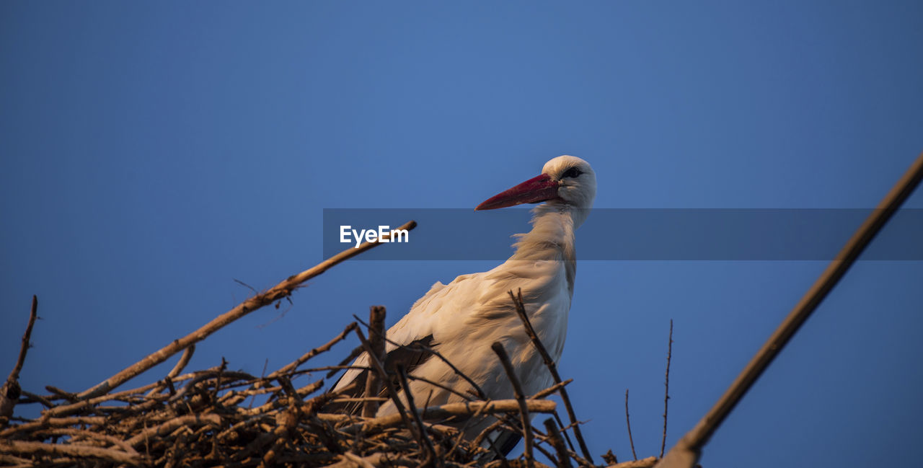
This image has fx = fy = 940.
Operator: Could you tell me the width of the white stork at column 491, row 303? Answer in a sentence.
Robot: The real width of the white stork at column 491, row 303 is roughly 0.29 meters.
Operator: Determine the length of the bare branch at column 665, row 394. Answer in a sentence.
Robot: Tip to tip, the bare branch at column 665, row 394 measures about 0.27 meters.
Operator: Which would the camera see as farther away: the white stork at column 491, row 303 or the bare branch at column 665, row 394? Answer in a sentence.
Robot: In this photo, of the white stork at column 491, row 303 and the bare branch at column 665, row 394, the more distant one is the white stork.
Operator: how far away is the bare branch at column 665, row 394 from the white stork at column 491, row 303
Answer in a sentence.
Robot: The distance of the white stork at column 491, row 303 from the bare branch at column 665, row 394 is about 0.50 meters.
